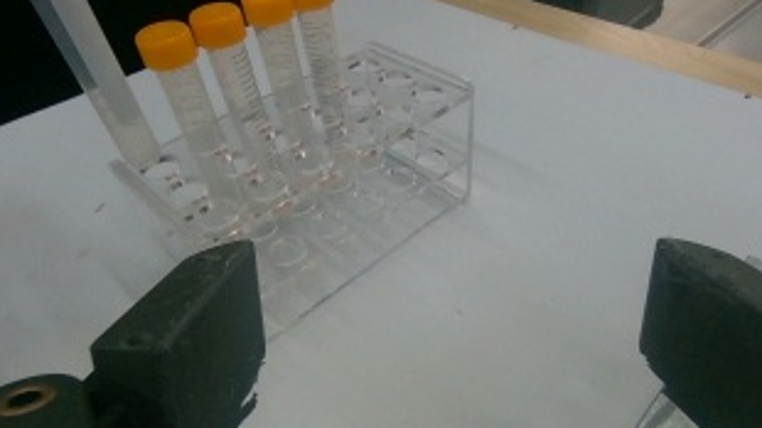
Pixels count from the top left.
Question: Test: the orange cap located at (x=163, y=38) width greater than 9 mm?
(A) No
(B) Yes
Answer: B

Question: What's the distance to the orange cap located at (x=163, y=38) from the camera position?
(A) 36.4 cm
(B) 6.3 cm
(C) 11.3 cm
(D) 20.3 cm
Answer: D

